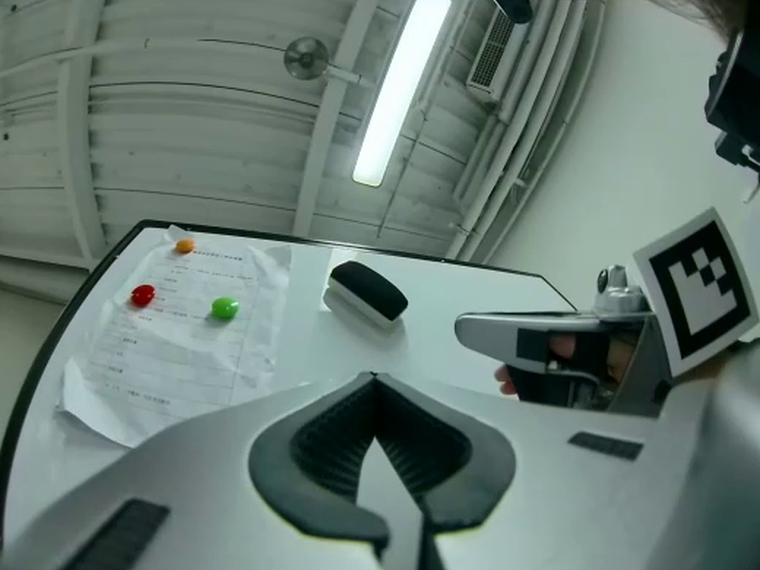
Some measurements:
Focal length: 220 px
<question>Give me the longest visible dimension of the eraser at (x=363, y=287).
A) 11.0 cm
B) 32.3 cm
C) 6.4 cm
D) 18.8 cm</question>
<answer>A</answer>
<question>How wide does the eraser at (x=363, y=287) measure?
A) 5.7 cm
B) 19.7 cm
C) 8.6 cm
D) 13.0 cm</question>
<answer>A</answer>
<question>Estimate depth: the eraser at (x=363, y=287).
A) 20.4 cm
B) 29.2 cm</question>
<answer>B</answer>
